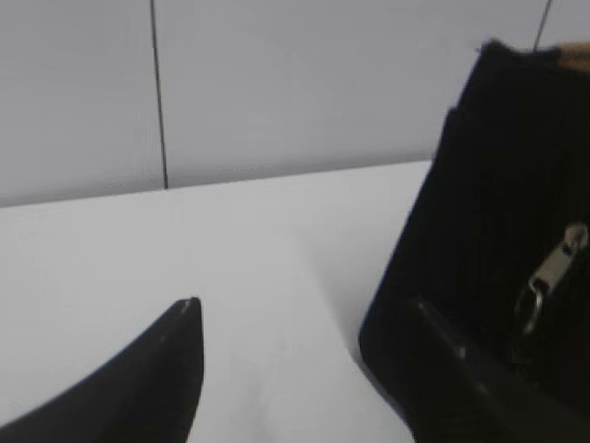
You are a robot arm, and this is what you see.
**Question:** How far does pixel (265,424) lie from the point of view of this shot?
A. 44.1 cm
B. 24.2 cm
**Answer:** B.

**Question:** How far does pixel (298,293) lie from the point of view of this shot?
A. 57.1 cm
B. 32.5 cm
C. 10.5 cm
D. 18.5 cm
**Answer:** B.

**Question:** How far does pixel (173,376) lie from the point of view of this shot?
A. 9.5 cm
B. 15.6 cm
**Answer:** A.

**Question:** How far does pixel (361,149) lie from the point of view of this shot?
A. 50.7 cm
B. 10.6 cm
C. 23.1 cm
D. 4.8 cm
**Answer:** A.

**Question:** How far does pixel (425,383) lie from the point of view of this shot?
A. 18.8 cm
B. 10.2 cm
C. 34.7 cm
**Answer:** B.

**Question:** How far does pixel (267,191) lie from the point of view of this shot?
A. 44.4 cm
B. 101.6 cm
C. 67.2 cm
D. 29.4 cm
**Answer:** A.

